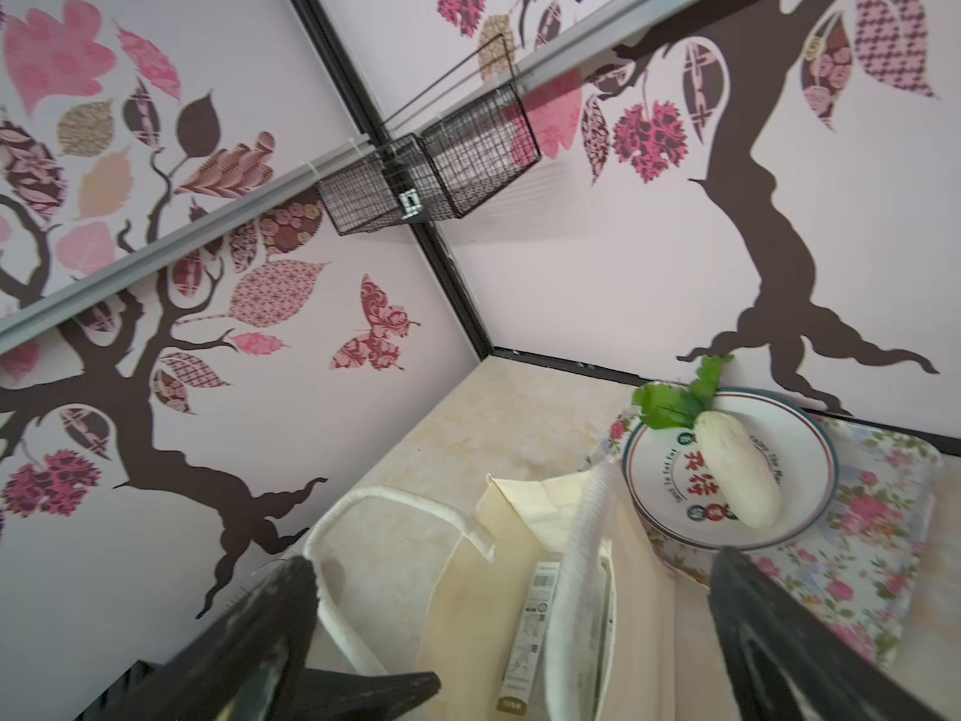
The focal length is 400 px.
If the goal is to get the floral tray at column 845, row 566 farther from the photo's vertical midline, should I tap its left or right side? left
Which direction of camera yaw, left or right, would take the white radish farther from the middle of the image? left
